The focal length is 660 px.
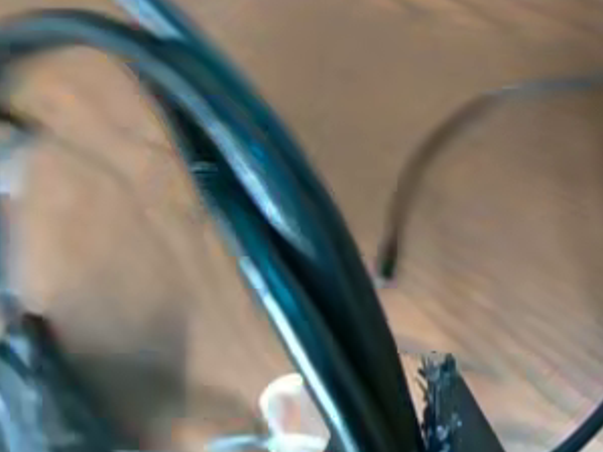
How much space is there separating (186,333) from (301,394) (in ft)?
0.433

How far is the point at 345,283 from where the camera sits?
7.5 centimetres

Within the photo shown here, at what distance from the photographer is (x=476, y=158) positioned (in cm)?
37.8

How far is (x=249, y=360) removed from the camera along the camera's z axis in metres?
0.449

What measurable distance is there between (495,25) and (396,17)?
0.091 meters

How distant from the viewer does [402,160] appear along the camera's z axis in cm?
41.9

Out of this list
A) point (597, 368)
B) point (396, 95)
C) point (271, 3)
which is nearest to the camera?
point (597, 368)

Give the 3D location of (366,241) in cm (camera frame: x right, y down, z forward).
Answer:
(4.2, 0.9, 41.5)

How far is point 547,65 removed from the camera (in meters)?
0.365

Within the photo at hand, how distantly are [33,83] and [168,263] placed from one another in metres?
0.505

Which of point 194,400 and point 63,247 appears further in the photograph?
point 63,247

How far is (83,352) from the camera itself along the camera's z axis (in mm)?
593

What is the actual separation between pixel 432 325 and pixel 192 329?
0.686 feet

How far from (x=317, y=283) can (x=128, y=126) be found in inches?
25.85

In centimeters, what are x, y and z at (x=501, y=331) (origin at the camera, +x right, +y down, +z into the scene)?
(10.3, 5.5, 32.9)

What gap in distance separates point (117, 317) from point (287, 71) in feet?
0.818

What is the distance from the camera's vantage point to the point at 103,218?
65.7 centimetres

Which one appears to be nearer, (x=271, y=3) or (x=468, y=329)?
(x=468, y=329)

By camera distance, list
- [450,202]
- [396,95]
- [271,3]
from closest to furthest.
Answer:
[450,202], [396,95], [271,3]

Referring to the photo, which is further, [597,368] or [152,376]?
[152,376]

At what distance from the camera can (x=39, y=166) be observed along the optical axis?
0.808 metres

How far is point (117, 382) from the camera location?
0.544 metres

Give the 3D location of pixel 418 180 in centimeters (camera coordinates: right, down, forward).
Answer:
(7.4, -2.8, 40.3)
